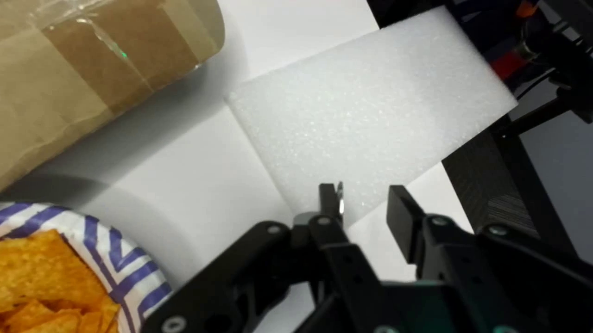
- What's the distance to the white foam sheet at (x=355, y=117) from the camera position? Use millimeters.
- Depth: 241 millimeters.
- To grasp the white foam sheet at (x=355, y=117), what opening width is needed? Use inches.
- Looks like 4.6 inches.
